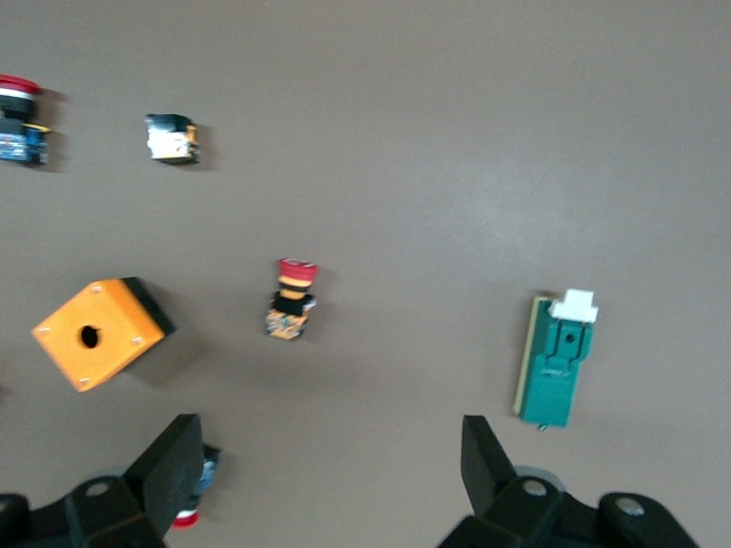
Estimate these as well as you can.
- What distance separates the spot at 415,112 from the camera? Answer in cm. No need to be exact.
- 43 cm
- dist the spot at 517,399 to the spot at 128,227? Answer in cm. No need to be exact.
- 43 cm
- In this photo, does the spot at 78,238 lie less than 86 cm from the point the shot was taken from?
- yes
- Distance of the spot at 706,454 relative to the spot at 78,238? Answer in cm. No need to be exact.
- 67 cm
